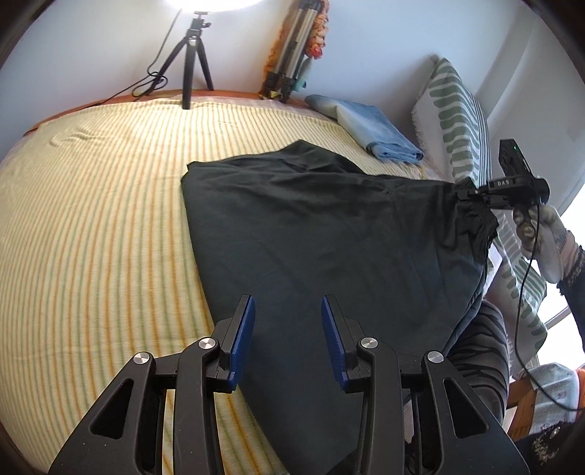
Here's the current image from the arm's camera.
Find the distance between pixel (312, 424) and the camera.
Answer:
10.4 cm
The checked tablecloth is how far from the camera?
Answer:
checked tablecloth not visible
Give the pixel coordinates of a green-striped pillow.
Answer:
(460, 121)
